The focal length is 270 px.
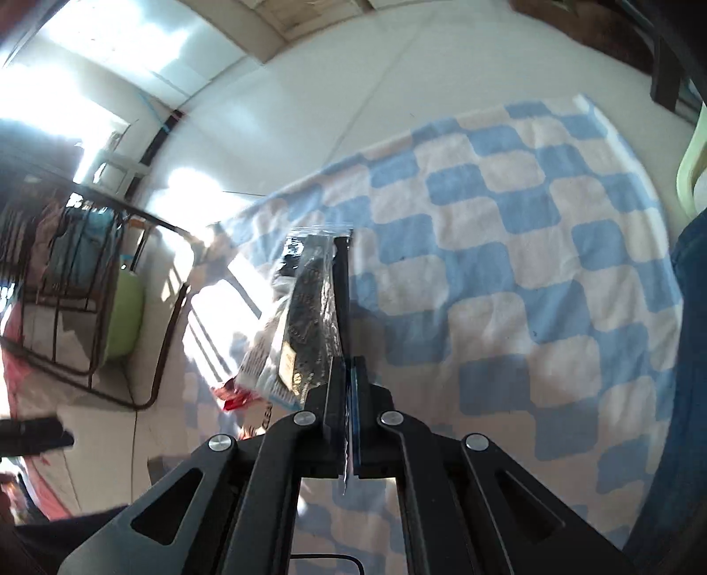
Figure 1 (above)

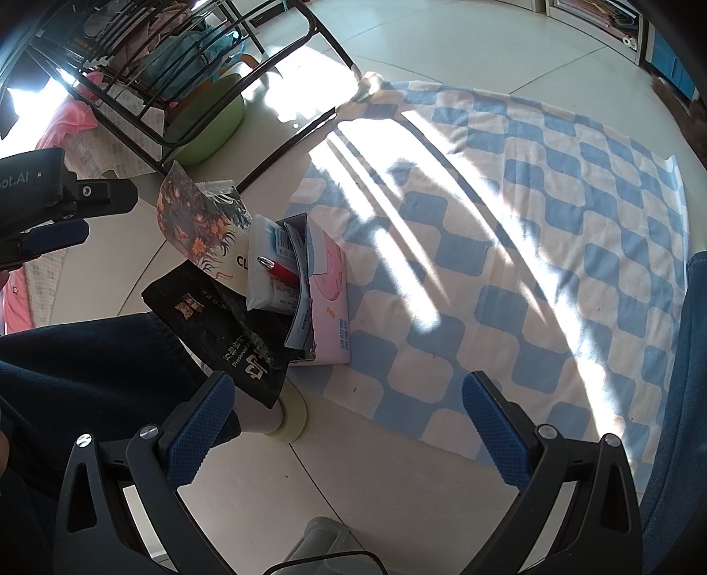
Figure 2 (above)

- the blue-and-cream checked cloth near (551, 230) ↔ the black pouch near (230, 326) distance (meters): 0.404
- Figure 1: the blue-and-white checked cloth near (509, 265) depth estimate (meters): 0.199
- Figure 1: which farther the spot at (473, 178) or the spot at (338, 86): spot at (338, 86)
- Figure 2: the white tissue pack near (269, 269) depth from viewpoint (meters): 0.245
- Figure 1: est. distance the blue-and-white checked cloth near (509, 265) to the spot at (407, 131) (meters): 0.192
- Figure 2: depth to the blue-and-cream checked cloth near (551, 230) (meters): 0.287
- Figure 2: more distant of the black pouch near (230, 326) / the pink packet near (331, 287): pink packet
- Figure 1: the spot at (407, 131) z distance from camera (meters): 0.272
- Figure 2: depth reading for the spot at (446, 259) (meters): 0.333
